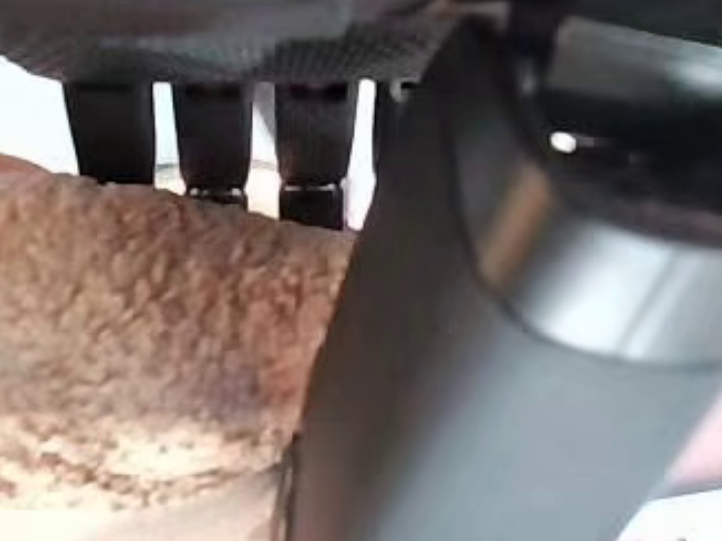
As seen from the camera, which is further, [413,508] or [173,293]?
[173,293]

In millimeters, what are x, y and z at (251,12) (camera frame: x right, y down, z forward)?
(-11, -25, 64)

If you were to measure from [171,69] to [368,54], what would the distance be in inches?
0.96

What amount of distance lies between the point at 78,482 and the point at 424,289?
75 mm

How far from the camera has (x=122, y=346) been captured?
0.103m

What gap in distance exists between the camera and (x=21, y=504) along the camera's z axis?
10.8 centimetres

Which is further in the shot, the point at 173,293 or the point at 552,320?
the point at 173,293

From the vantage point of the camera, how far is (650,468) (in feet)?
0.223

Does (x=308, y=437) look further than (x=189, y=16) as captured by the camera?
Yes

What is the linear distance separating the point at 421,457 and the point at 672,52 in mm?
42

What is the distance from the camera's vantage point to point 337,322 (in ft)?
0.261

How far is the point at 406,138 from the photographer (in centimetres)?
6.7

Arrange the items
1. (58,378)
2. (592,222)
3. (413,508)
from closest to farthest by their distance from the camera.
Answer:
(592,222), (413,508), (58,378)

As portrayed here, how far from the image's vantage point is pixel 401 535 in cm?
7.5

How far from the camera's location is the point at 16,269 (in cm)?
10.1

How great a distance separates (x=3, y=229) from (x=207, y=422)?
0.045m

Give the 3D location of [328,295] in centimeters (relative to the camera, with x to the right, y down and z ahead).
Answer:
(-0.6, 0.4, 11.3)

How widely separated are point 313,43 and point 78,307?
0.058m

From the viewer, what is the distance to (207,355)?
4.20 inches

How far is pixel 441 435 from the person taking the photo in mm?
66

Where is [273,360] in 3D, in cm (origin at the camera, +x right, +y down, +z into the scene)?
(-1.4, 1.5, 10.9)

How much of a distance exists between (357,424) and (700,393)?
3.3 centimetres

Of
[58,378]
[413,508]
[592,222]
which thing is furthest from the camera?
[58,378]
